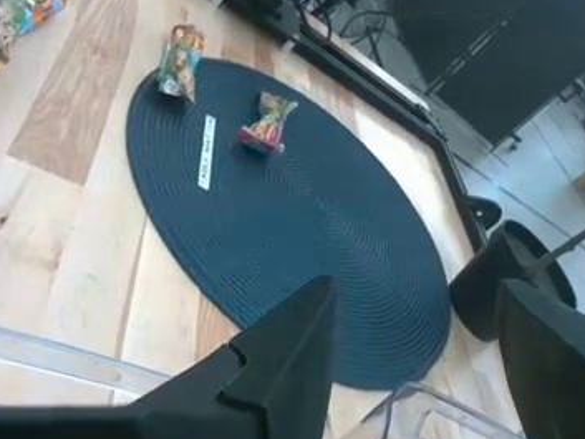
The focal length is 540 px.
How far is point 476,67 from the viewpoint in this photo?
4045mm

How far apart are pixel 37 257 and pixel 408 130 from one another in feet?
2.084

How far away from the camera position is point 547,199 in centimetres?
457.5

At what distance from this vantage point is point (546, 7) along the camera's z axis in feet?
11.960

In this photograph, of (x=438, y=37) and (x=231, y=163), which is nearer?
(x=231, y=163)

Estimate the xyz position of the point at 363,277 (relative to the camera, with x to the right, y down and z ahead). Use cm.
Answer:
(6.8, 5.4, 50.0)

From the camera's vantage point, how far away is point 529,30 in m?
3.755

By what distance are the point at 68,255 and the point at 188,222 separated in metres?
0.093

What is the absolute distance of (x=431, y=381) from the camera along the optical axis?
1.544ft

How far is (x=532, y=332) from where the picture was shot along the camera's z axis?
83 mm

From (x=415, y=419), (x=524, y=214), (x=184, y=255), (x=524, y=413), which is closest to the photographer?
(x=524, y=413)

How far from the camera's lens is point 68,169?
36.7 cm

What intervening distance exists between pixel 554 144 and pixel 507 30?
1.393 metres

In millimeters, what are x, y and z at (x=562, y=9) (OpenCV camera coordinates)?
(1943, -1520, 3609)

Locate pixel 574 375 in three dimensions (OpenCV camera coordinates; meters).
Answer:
(0.039, 0.022, 0.070)

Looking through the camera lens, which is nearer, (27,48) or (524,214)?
(27,48)

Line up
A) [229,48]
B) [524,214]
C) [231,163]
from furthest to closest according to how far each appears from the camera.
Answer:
[524,214], [229,48], [231,163]

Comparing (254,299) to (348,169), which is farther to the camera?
(348,169)

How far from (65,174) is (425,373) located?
12.80 inches

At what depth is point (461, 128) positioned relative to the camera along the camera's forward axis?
435.0 centimetres

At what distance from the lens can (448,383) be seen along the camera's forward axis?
1.587 feet

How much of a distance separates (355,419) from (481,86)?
13.694 ft

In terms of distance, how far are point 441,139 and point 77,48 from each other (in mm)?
590
